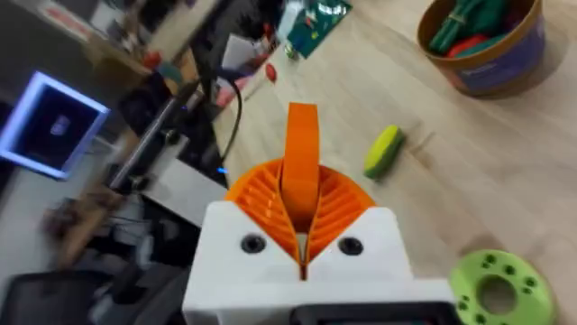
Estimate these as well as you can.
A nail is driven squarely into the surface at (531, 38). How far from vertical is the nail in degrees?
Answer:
around 84 deg
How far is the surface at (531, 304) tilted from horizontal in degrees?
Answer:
around 1 deg
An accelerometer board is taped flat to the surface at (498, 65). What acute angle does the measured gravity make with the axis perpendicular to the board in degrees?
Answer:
around 83 deg
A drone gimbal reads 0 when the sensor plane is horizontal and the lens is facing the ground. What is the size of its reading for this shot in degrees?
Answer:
around 53 deg
